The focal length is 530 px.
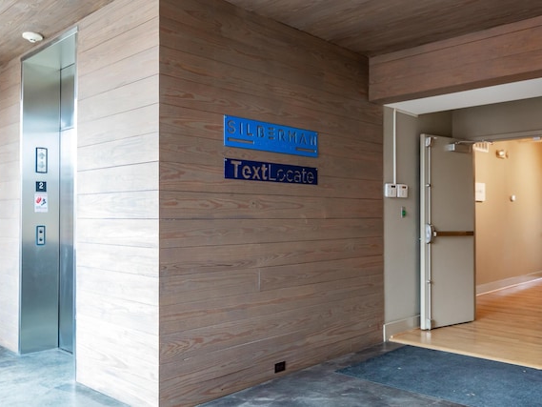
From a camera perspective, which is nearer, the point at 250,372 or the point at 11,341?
the point at 250,372

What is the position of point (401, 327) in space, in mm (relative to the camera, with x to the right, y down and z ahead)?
(1337, 1269, 5391)

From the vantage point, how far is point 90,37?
3902 millimetres

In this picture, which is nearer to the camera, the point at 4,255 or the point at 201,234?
the point at 201,234

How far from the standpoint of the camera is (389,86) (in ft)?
16.1

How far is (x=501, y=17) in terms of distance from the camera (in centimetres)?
401

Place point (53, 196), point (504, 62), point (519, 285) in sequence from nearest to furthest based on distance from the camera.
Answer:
point (504, 62) < point (53, 196) < point (519, 285)

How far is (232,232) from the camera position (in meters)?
3.72

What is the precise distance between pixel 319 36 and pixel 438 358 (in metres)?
2.94

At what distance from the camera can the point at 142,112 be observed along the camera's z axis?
3.42 meters

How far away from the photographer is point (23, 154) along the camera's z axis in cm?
484

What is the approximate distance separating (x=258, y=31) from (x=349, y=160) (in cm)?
145

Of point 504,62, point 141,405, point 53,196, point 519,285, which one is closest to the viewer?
point 141,405

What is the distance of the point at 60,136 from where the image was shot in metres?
5.07

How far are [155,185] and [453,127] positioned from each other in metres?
4.37

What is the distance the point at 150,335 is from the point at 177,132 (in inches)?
51.5

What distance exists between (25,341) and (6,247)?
3.02 feet

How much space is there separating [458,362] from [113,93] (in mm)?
3498

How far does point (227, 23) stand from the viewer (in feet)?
12.2

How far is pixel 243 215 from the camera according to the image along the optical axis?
12.4 ft

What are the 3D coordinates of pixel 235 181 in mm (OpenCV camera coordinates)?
(-251, -156, 3743)

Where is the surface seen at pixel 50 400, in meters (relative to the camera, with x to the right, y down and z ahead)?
(-1.49, 1.33, 3.54)
